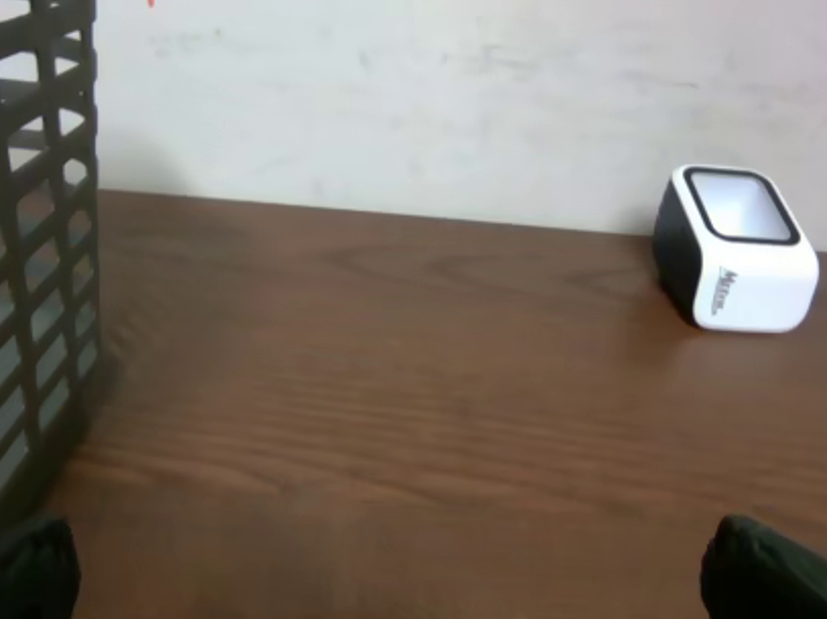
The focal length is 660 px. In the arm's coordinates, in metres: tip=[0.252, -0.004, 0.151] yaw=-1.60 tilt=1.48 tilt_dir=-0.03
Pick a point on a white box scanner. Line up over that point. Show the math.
White box scanner: pixel (736, 258)
Where the gripper would land: below the picture
Gap right in the picture ≈ 0.253 m
Gap up in the picture ≈ 0.351 m
Picture right, in the arm's axes = (cos(yaw), sin(yaw)) = (cos(-1.60), sin(-1.60)) = (-0.029, -1.000)
Picture up, in the arm's axes = (-sin(yaw), cos(yaw)) = (1.000, -0.029)
Move = gap right × picture right + gap up × picture up = 0.253 × (-0.029, -1.000) + 0.351 × (1.000, -0.029) = (0.344, -0.263) m
New position = tip + move = (0.252, -0.004) + (0.344, -0.263) = (0.596, -0.267) m
Length of the move = √(0.344² + (-0.263)²) = 0.433 m
Already lined up (within 0.02 m)? 0.433 ≥ 0.02, so no
